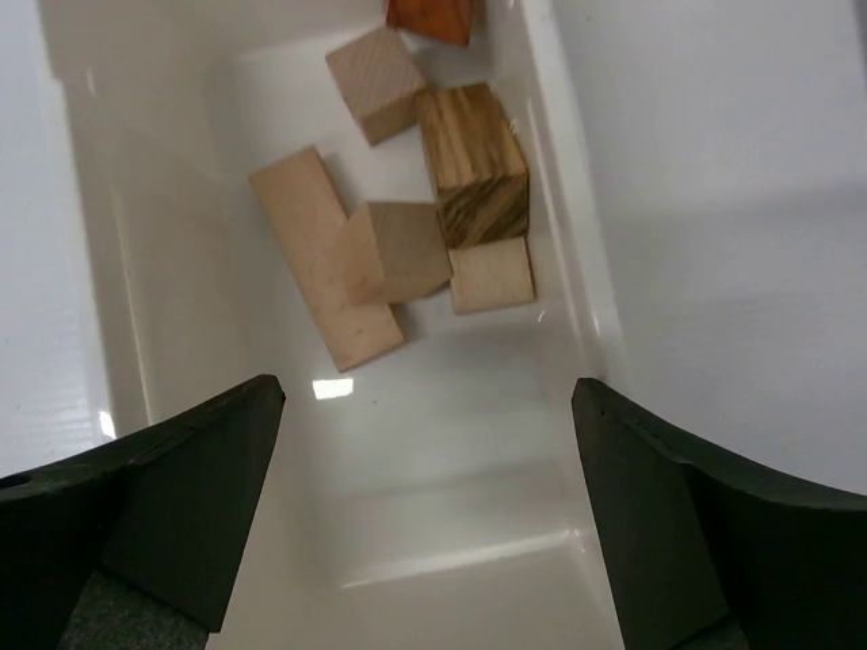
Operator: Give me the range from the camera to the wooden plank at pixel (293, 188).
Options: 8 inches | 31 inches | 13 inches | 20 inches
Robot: 8 inches
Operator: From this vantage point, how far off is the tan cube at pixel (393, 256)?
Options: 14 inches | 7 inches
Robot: 7 inches
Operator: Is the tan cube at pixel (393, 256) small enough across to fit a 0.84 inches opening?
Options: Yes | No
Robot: No
